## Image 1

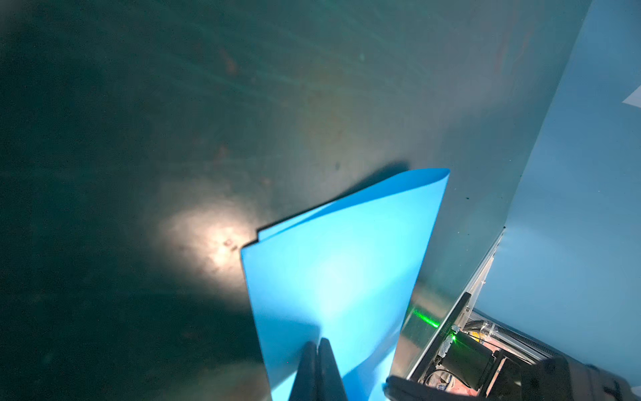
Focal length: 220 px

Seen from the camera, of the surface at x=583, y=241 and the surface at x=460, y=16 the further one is the surface at x=583, y=241.
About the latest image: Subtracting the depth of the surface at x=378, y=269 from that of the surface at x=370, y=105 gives -4.2 cm.
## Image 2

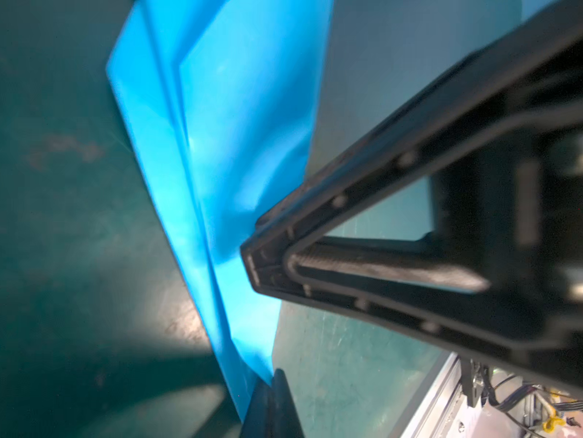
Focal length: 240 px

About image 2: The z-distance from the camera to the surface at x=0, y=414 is 5.0 cm.
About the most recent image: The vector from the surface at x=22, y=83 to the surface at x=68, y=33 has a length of 1.6 cm.
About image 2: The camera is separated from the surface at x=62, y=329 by 5.7 cm.
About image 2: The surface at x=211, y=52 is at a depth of 7.0 cm.
